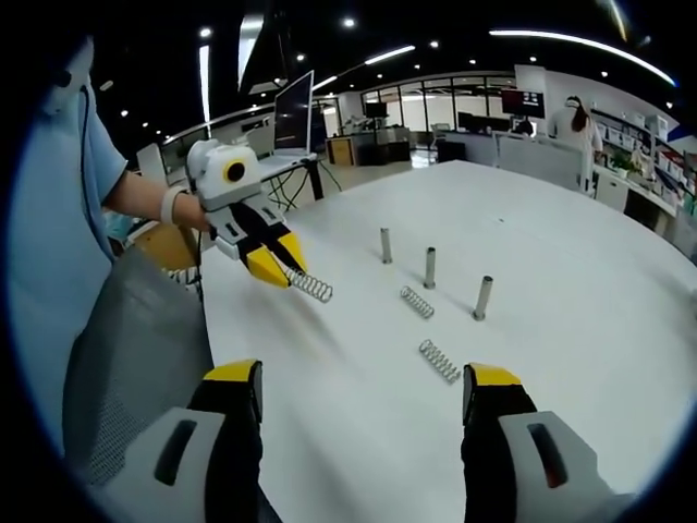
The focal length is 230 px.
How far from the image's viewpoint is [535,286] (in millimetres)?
266

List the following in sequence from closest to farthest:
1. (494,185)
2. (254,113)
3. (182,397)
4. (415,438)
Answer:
(415,438)
(182,397)
(494,185)
(254,113)

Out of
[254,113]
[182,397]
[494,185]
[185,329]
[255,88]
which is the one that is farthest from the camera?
[254,113]

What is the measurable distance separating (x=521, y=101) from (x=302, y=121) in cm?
314.6

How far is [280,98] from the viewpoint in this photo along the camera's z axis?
62.4 cm

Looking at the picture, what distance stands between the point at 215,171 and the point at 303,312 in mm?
207

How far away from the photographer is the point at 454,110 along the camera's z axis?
4.30 meters

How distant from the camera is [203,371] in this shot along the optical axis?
0.777 ft

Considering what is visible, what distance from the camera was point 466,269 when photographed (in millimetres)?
324

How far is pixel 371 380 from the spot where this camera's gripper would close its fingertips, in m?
0.10

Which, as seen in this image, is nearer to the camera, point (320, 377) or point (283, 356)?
point (320, 377)

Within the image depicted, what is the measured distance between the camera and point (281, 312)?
304mm

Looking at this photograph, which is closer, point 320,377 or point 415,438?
point 415,438

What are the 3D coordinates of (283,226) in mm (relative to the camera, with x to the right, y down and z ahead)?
(-80, -44, 240)

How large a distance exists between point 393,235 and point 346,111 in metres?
6.38

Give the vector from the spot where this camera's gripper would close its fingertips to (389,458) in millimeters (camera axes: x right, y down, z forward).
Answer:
(22, 95, 14)

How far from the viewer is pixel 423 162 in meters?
4.28

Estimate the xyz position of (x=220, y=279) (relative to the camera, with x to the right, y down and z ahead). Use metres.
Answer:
(-0.271, 0.026, 0.399)

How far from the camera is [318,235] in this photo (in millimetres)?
484

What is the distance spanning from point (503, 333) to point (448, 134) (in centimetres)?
497.9

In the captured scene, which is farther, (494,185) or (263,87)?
(263,87)

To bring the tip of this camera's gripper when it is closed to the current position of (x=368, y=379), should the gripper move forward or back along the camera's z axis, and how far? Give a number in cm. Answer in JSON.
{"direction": "forward", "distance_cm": 8.3}

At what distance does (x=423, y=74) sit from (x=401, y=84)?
0.69 metres

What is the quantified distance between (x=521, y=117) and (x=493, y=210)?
2.98 meters

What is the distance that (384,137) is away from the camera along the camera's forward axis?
14.884 ft

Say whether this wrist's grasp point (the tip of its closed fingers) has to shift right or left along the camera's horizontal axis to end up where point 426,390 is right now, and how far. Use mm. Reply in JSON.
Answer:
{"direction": "right", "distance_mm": 60}

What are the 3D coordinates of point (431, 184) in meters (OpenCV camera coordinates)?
(0.243, -0.268, 0.698)
